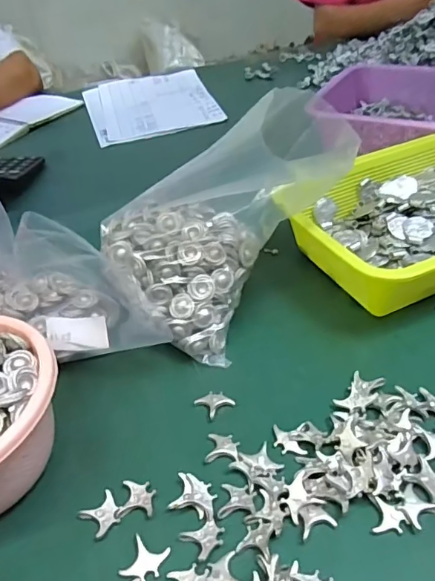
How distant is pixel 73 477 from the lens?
0.348 m

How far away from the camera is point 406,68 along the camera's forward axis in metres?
0.733

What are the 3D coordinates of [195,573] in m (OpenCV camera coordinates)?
(-0.013, 0.171, 0.288)

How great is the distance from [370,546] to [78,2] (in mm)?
1928

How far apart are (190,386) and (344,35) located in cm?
108.0

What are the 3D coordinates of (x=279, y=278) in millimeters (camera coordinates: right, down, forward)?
(64, -12, 500)

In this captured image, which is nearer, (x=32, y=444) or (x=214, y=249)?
(x=32, y=444)

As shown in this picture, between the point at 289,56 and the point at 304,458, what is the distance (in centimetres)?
94.9

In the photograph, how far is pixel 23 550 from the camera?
0.316 m

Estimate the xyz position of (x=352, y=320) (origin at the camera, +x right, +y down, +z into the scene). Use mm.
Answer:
(126, 28, 450)

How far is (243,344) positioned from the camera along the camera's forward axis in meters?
0.436

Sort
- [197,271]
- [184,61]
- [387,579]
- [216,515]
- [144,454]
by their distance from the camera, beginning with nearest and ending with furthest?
[387,579], [216,515], [144,454], [197,271], [184,61]

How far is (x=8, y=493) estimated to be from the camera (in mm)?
313

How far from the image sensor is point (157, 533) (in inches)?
12.20

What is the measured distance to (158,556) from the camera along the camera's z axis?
11.76 inches

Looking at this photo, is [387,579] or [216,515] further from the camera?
[216,515]

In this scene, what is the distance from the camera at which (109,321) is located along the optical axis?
1.473ft

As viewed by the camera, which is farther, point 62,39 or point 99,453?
point 62,39

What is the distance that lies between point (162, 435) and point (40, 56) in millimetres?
1501

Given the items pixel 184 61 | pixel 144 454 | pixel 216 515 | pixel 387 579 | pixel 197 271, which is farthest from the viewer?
pixel 184 61

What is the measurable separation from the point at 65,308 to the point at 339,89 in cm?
53.5

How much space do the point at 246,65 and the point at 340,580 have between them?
0.961 m

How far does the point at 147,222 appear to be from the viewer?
435mm
